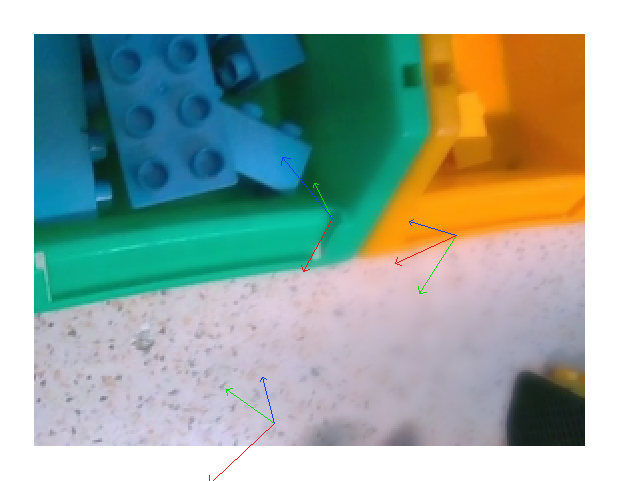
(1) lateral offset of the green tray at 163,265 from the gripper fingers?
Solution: Left by 2.5cm
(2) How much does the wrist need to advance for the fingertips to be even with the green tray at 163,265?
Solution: 7.7cm
